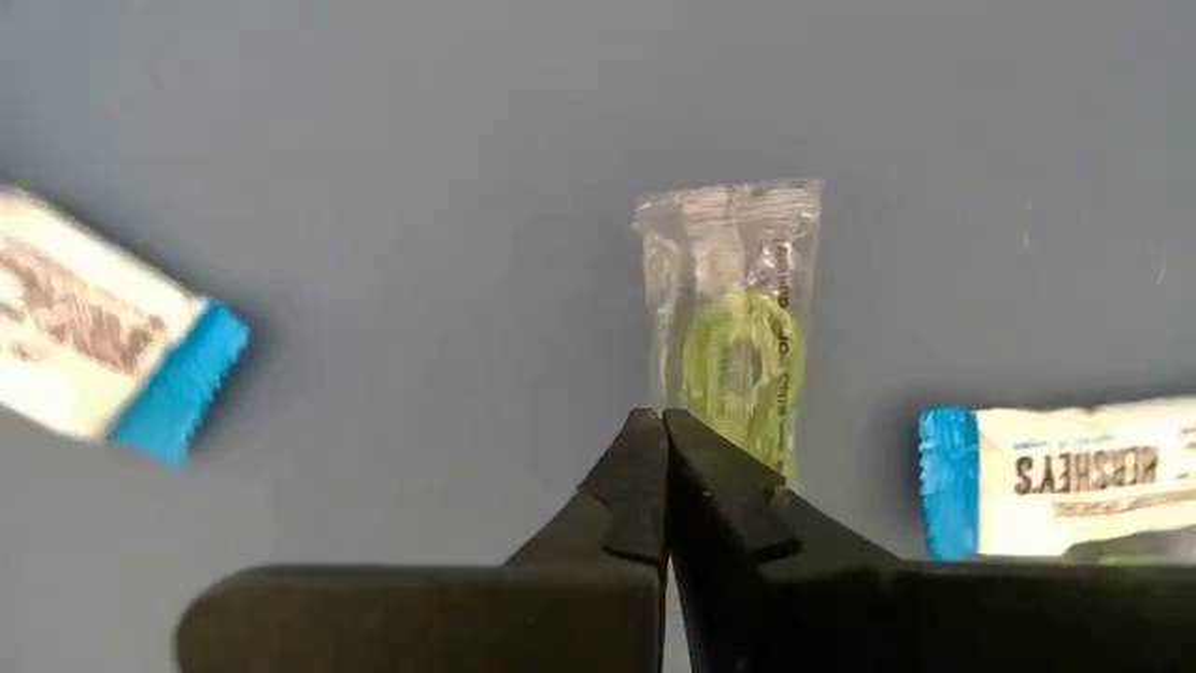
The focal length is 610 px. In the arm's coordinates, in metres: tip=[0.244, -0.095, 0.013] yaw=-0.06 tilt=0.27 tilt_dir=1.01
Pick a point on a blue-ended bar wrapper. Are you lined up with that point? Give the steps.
Blue-ended bar wrapper: at (122, 346)
Where the gripper would land: (639, 422)
Offset right in the image: about -0.096 m
Offset up in the image: about 0.018 m
Image right, in the arm's axes = (cos(yaw), sin(yaw)) = (cos(-0.06), sin(-0.06)) = (0.998, -0.060)
Image up, in the arm's axes = (-sin(yaw), cos(yaw)) = (0.060, 0.998)
Move = offset right * image right + offset up * image up = -0.096 * (0.998, -0.060) + 0.018 * (0.060, 0.998) = (-0.095, 0.024) m
Goal = tip + move = (0.244, -0.095) + (-0.095, 0.024) = (0.149, -0.071) m
Length of the move = sqrt((-0.095)^2 + 0.024^2) = 0.098 m
Lined up (within 0.02 m)? 0.098 >= 0.02, so no
